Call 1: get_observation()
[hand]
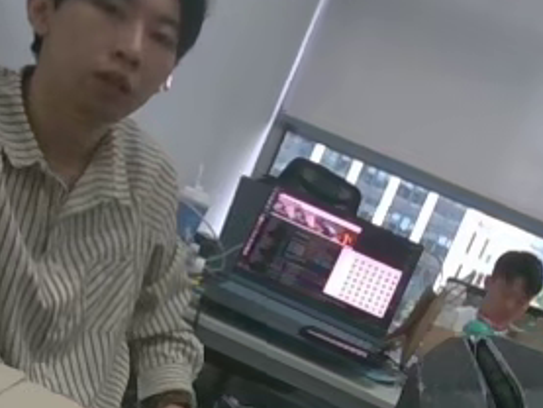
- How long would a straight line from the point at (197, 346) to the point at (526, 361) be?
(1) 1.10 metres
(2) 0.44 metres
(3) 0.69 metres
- (1)
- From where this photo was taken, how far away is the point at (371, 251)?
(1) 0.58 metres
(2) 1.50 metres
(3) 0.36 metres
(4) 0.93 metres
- (2)
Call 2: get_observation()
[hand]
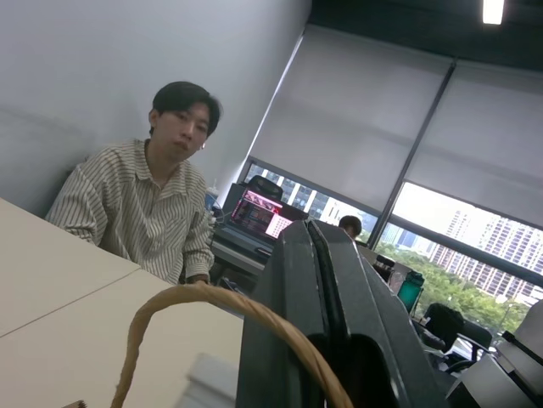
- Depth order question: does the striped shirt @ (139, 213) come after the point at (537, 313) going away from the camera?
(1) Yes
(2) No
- (1)
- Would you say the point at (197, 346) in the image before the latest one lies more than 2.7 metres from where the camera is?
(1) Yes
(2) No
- (2)
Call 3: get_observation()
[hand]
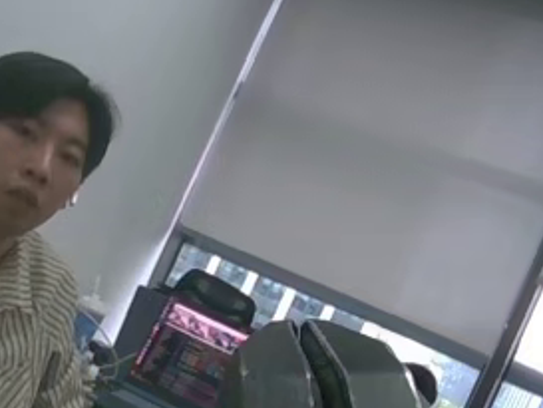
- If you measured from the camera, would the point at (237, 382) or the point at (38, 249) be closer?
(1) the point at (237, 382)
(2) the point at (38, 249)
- (1)
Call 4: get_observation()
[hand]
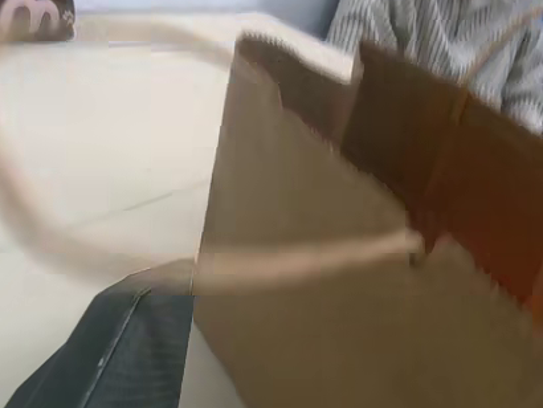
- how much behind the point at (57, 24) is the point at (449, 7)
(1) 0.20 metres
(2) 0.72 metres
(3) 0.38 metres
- (3)
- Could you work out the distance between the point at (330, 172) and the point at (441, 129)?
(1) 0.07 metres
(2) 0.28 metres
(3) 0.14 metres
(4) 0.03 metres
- (3)
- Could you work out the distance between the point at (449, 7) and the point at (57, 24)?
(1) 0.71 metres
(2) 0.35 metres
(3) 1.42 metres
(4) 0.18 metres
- (1)
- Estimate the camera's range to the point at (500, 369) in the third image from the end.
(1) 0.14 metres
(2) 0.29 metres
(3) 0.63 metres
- (2)
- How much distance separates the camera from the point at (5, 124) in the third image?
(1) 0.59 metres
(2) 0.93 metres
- (2)
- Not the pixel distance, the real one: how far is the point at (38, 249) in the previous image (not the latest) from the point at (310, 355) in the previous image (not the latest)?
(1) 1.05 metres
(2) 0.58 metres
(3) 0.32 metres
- (1)
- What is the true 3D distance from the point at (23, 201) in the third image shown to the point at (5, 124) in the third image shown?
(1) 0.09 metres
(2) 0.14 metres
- (1)
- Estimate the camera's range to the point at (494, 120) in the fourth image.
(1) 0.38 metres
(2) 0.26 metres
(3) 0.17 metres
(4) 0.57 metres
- (2)
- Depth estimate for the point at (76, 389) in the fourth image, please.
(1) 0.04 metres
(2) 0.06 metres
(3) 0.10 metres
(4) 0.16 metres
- (2)
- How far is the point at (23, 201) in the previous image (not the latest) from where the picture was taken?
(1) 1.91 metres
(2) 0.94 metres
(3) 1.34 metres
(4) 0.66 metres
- (2)
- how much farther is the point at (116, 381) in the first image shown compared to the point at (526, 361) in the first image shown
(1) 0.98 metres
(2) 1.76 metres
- (1)
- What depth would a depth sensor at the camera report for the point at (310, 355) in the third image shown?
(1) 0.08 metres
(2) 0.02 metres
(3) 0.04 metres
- (1)
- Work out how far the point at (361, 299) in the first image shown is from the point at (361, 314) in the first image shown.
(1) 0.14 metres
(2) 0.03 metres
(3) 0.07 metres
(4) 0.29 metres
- (2)
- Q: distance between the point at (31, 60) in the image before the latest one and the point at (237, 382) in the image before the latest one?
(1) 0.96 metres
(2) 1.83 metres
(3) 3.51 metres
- (1)
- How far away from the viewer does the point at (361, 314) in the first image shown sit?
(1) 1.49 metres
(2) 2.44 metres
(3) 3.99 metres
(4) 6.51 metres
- (1)
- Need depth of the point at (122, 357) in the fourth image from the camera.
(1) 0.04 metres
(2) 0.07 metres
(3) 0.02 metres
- (2)
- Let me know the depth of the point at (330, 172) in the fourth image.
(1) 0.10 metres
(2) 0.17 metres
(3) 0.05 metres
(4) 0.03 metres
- (2)
